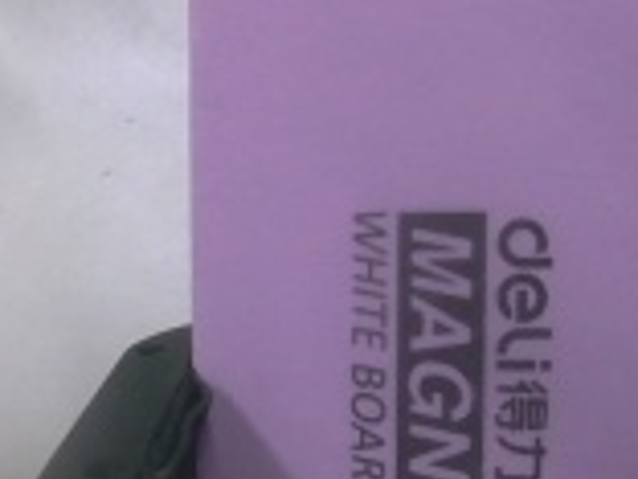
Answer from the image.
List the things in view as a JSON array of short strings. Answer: ["purple object with printed text", "dark object at the lower left", "white surface"]
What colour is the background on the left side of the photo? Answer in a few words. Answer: White or light grey
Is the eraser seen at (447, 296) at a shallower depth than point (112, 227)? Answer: Yes.
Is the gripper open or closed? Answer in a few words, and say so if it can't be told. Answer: Can't tell from this view
